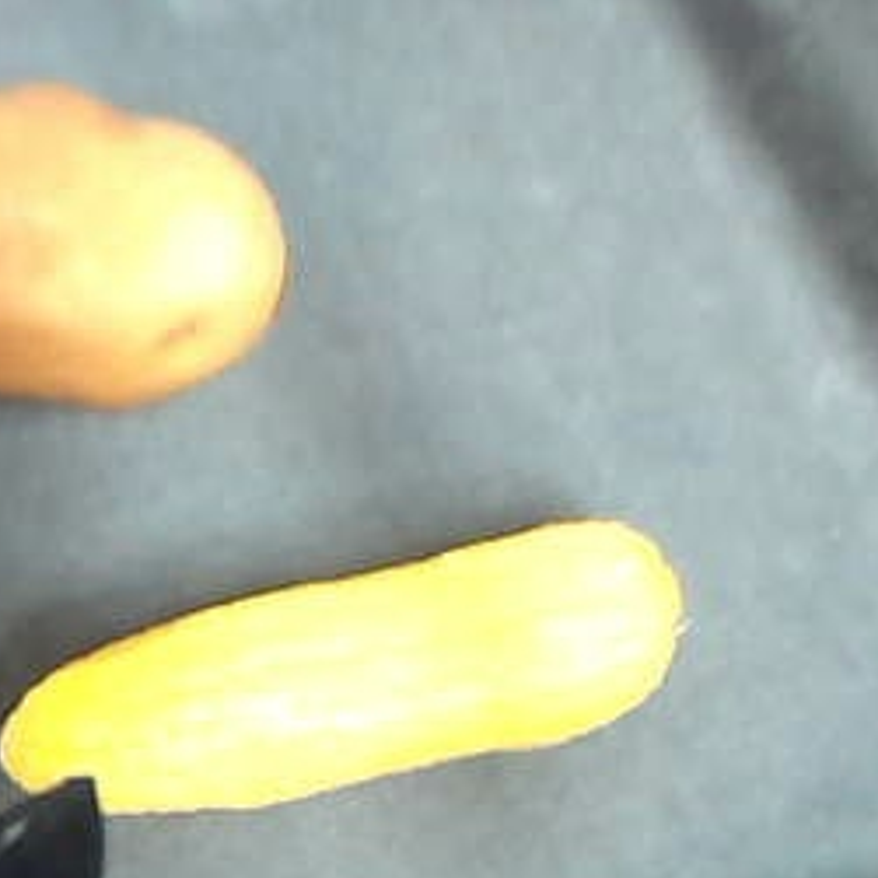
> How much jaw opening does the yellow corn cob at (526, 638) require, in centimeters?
3.7
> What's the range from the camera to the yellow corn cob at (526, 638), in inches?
12.2
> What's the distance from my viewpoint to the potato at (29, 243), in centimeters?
29.7
